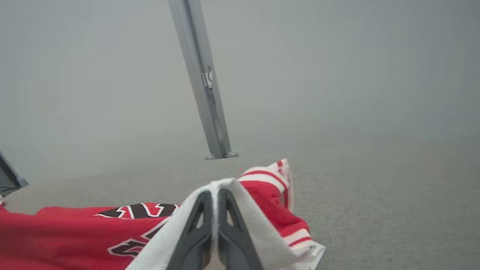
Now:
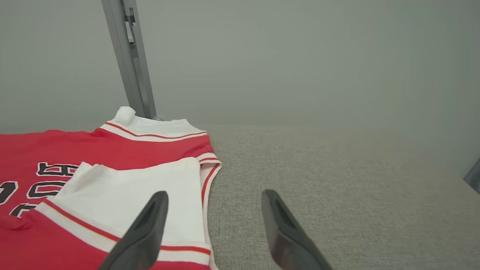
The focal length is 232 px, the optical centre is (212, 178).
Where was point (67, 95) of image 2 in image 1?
[157, 139]
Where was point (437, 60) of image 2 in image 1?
out of view
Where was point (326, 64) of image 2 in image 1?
[397, 78]
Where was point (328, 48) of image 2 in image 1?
[396, 63]
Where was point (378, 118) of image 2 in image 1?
[467, 124]
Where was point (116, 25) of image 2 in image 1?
[196, 79]
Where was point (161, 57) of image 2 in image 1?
[234, 98]
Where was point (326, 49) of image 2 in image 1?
[394, 64]
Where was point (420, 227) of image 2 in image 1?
out of view
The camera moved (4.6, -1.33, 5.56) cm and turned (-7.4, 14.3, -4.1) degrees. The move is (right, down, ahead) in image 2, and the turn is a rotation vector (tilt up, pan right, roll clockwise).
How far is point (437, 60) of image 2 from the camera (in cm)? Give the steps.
Match in image 1: out of view, so can't triangulate
Depth by eye ≈ 50.4 cm
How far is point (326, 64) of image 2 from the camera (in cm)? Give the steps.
Match in image 1: (397, 78)
Lens distortion: too large to triangulate
Depth by eye ≈ 54.2 cm
